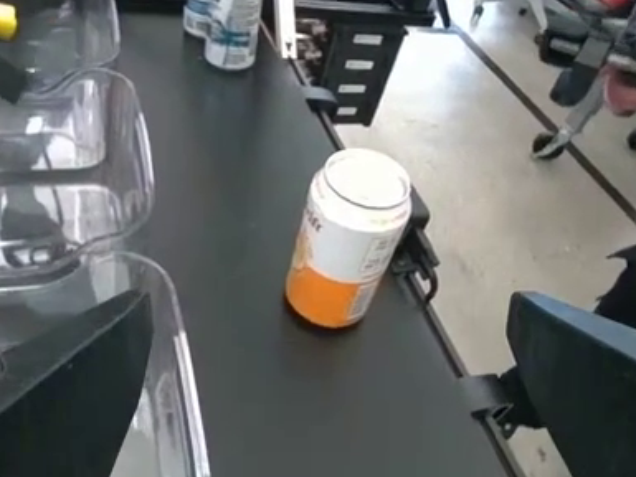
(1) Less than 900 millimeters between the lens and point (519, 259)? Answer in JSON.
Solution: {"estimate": false}
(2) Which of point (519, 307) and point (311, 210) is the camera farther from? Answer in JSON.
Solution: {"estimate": "point (311, 210)"}
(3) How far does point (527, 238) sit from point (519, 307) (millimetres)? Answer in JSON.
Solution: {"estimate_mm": 1893}
